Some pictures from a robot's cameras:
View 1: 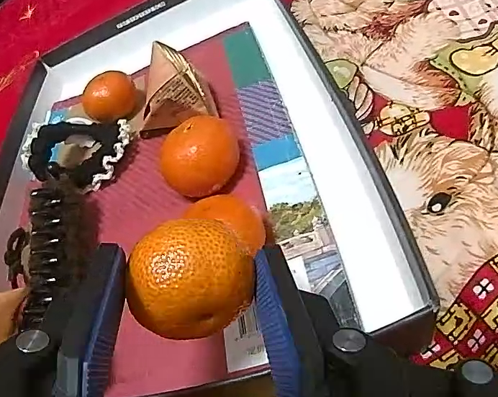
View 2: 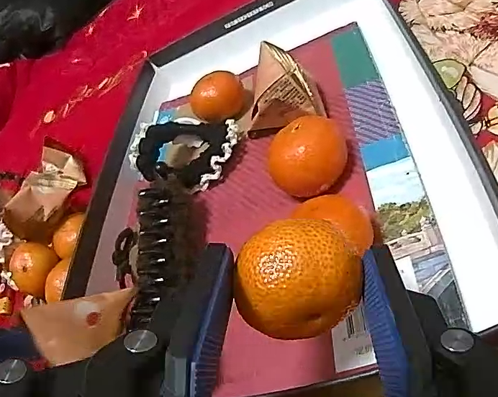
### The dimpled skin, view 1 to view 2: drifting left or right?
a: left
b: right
b

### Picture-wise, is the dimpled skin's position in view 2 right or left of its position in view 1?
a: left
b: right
b

